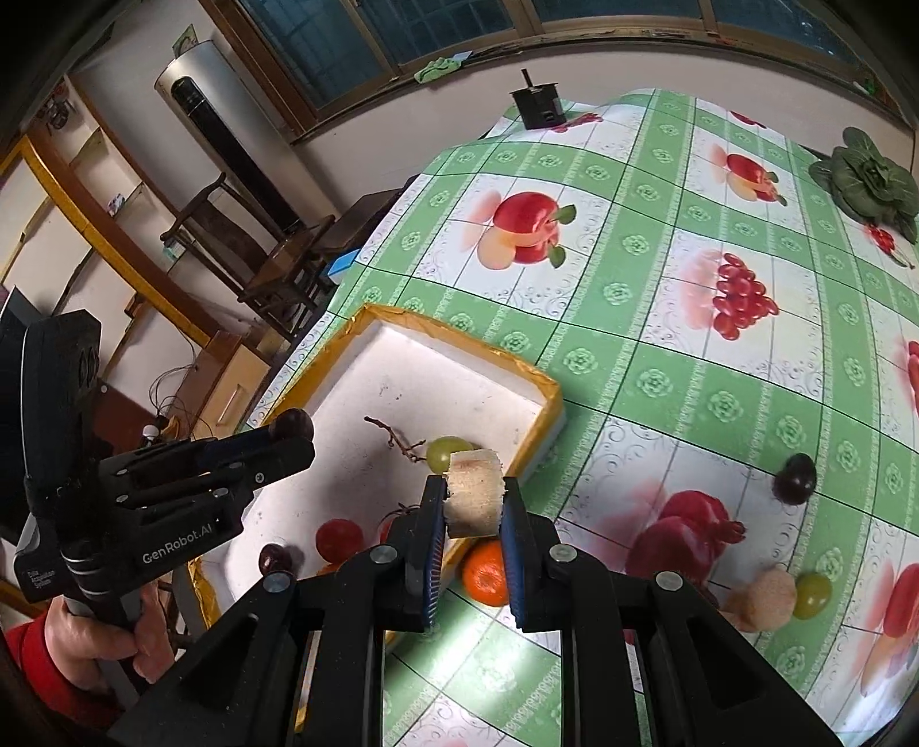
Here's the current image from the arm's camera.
Quick check: the pale cut fruit chunk at pixel (474, 504) wider than 0.3 in? Reply YES or NO. YES.
Report the depth value at the pale cut fruit chunk at pixel (474, 504). Answer in inches. 4.2 in.
What's the straight distance from the orange at pixel (483, 569) over to the pale cut fruit chunk at pixel (474, 504) in inches? 2.7 in.
